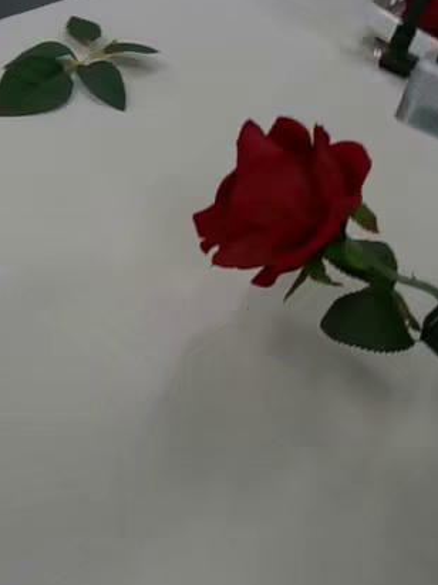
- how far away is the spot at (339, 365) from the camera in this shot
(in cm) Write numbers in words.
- thirty-four centimetres
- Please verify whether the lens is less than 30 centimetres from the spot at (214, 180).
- no
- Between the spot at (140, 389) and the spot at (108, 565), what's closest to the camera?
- the spot at (108, 565)
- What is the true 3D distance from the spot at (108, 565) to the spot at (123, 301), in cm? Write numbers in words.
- fifteen centimetres
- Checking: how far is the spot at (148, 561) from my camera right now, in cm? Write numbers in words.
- twenty-four centimetres
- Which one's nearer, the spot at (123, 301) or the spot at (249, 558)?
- the spot at (249, 558)
